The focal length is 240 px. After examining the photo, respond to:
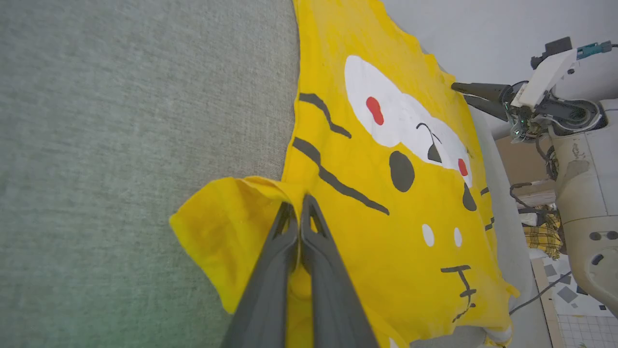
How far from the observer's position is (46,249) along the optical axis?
0.074 meters

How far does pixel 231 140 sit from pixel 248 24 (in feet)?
0.260

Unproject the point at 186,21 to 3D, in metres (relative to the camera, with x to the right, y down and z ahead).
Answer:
(-0.062, -0.074, 0.120)

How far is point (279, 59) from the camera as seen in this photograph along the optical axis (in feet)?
0.495

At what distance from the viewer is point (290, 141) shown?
5.25 inches

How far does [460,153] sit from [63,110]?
1.131 ft

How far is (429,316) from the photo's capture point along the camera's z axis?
0.152 metres

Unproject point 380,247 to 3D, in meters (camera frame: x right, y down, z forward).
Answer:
(0.044, 0.049, 0.146)

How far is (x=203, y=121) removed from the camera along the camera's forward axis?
0.364 feet

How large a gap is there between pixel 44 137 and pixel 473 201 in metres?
0.334

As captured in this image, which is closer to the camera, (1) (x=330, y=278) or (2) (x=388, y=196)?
(1) (x=330, y=278)

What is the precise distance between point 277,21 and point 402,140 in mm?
135

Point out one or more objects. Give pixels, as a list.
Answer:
- sleeve (222, 223)

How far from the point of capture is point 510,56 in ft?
2.099

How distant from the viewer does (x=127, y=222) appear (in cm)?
8.8

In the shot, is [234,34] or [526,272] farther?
[526,272]

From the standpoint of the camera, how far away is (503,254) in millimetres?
337

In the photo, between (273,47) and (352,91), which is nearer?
(273,47)
